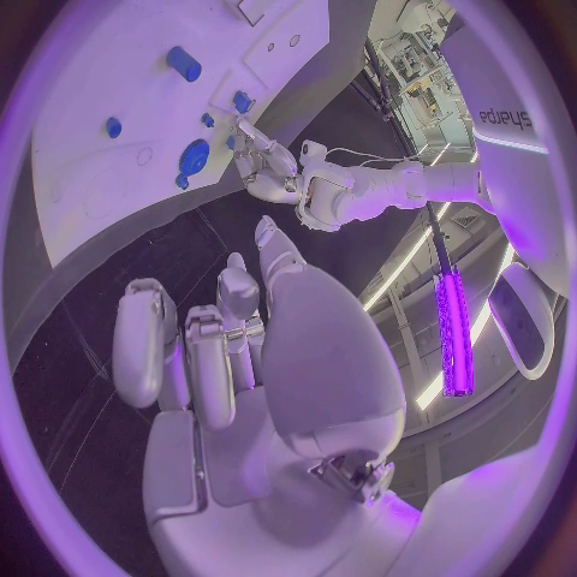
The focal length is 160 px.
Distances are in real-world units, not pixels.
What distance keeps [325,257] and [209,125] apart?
3.698ft

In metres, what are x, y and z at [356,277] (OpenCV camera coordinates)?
(0.625, -0.075, 1.297)

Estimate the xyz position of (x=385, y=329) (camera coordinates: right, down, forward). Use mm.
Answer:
(1866, 614, 2579)

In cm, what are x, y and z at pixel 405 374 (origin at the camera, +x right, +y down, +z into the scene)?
(209.0, 118.0, 214.5)

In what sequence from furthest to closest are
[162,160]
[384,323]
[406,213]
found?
[384,323]
[406,213]
[162,160]

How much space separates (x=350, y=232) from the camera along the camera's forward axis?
1180 mm

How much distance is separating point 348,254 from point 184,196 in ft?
3.90

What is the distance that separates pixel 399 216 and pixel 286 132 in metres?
1.24

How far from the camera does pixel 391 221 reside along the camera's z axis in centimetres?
118.3

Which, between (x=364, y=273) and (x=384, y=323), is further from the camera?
(x=384, y=323)

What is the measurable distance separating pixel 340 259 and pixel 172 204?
1180 mm

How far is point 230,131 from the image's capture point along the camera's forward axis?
0.26 meters

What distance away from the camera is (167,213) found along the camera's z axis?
291 millimetres

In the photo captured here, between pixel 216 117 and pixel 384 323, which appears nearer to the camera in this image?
pixel 216 117

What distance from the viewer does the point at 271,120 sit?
34.4 centimetres

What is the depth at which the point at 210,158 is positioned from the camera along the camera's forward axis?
27.9cm

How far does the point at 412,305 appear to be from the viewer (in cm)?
248.5

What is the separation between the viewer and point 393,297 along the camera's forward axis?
2.45 metres

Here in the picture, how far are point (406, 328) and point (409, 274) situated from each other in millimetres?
1008

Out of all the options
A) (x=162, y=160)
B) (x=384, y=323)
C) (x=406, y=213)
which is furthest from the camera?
(x=384, y=323)

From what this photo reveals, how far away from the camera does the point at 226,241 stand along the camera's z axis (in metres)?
0.99

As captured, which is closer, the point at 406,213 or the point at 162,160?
the point at 162,160

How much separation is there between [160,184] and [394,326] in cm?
319.9
